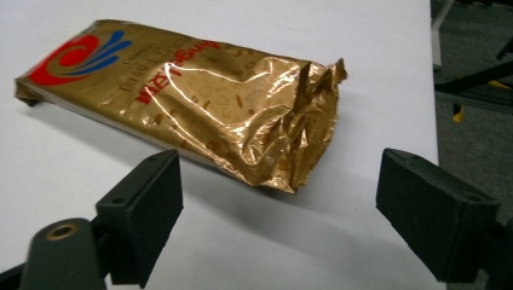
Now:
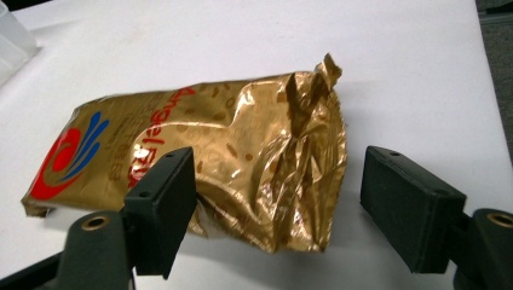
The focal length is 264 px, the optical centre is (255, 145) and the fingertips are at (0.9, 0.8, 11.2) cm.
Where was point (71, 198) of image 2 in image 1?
[72, 93]
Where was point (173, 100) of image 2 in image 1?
[199, 47]
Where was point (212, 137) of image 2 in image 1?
[225, 85]
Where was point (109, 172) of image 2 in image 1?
[122, 82]
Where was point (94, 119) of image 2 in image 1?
[116, 35]
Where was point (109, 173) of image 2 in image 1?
[121, 83]
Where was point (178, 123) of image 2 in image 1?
[199, 66]
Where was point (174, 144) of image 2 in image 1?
[190, 79]
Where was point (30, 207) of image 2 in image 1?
[22, 89]
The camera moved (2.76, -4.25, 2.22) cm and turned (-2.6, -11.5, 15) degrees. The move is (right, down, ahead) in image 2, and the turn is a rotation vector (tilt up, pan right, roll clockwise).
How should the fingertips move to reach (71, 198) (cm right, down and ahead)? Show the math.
In image 1: (72, 93)
Lens distortion: small
Corrected for the turn = (72, 93) rotated by (2.6, 11.5, -15) degrees = (133, 125)
Parallax in y = 125 - 198 = -73 px
Pixels from centre = 125 - 145 = -20 px
Depth = (focal length · move down - pixels from centre · move ahead) / parallax = (264 · (-4.25) - (-20) · 2.22) / (-73) = (-1122 - (-44.4)) / (-73) = -1077.6 / (-73) = 14.8 cm
Right of the camera = (x - centre x) · depth / focal length = (71 - 255) · 14.8 / 264 = -10.3 cm
Down from the camera = (y - centre y) · depth / focal length = (198 - 145) · 14.8 / 264 = 3.0 cm
From the fingertips = (right, down, depth) - fingertips = (-10.3, 3.0, 14.8) - (0.9, 0.8, 11.2) = (-11.2, 2.2, 3.6) cm
Is that point where the fingertips would close? no
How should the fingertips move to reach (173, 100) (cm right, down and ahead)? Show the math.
In image 1: (199, 47)
Lens distortion: small
Corrected for the turn = (199, 47) rotated by (2.6, 11.5, -15) degrees = (227, 47)
Parallax in x = 227 - 173 = 54 px
Pixels from centre = 227 - 255 = -28 px
Depth = (focal length · move right - pixels from centre · move ahead) / parallax = (264 · 2.76 - (-28) · 2.22) / 54 = (728.64 - (-62.16)) / 54 = 790.8 / 54 = 14.6 cm
Right of the camera = (x - centre x) · depth / focal length = (173 - 255) · 14.6 / 264 = -4.5 cm
Down from the camera = (y - centre y) · depth / focal length = (100 - 145) · 14.6 / 264 = -2.5 cm
From the fingertips = (right, down, depth) - fingertips = (-4.5, -2.5, 14.6) - (0.9, 0.8, 11.2) = (-5.4, -3.3, 3.4) cm
Is that point where the fingertips would close? no
